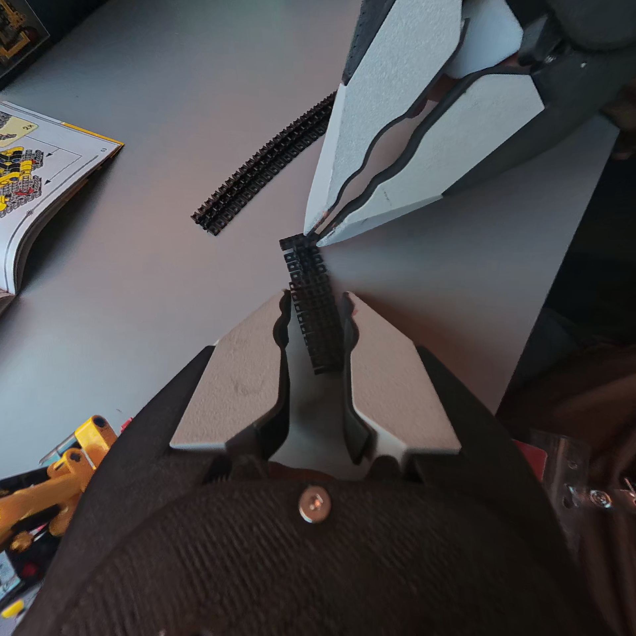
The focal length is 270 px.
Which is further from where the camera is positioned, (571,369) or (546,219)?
(571,369)

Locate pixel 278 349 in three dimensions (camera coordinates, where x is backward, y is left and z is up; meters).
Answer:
(-0.093, 0.014, -0.011)

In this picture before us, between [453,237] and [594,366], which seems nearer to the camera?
[453,237]

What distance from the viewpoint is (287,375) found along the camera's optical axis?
84mm

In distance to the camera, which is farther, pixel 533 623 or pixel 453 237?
pixel 453 237

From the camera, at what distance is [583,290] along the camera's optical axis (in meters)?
0.240

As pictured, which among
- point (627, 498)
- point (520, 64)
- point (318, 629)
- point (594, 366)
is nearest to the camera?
point (318, 629)

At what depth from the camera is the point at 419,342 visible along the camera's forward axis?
0.152 metres

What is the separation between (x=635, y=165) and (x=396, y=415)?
0.327m

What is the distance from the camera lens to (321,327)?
0.497ft

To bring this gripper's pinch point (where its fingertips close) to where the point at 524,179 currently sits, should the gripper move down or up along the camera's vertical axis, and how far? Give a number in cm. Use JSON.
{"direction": "up", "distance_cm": 7.7}

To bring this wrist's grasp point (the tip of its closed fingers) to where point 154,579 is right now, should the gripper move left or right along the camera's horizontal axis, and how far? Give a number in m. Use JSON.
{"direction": "left", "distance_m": 0.025}

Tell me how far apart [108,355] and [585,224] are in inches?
13.74

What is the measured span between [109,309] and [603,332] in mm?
423

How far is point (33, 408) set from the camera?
14.3cm

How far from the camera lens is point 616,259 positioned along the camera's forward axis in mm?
214

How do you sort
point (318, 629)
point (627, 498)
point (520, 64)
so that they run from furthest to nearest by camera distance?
point (627, 498), point (520, 64), point (318, 629)

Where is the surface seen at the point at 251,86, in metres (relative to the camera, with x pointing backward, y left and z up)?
(-0.197, 0.049, 0.170)

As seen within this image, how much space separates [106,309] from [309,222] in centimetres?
12.9

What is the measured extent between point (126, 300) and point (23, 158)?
117mm

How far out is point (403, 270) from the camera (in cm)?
16.2

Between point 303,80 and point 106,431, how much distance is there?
0.252m

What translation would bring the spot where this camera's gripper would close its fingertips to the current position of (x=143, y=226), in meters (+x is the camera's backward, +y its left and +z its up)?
(-0.017, 0.111, 0.043)

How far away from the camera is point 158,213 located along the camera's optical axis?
172 mm

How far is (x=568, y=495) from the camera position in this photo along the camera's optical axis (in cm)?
17.6

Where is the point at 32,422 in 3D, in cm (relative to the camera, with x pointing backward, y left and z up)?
(-14.1, 15.1, -5.5)

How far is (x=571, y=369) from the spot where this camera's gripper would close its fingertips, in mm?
266
